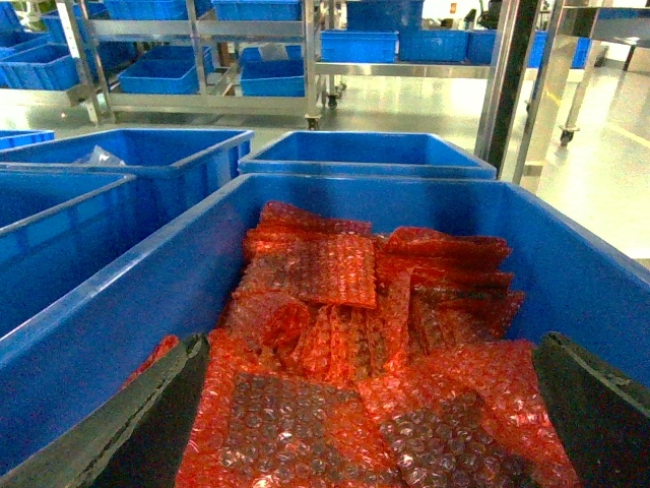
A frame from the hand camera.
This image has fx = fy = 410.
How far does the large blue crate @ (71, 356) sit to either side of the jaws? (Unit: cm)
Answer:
left 14.6
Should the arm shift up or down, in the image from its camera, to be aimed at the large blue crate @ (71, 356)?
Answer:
down
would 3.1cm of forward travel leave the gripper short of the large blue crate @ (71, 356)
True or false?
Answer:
True.
